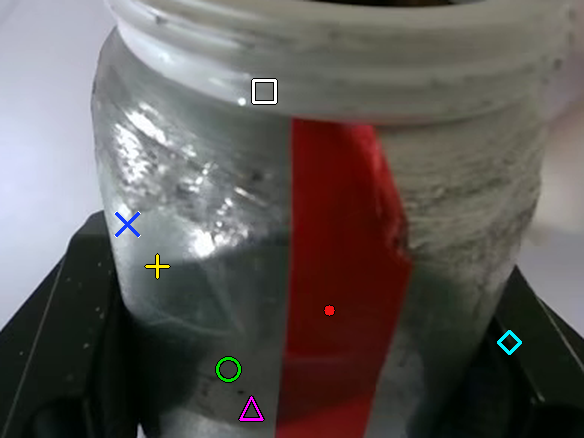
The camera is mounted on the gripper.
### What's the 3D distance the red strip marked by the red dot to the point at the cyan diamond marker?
0.023 m

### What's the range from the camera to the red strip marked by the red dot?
0.060 m

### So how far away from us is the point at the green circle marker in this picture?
0.064 m

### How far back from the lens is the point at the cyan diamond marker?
0.069 m

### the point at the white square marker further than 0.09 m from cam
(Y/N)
N

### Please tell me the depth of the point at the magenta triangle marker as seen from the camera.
0.067 m

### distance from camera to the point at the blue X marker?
0.061 m

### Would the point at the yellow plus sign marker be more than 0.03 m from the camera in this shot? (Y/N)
Y

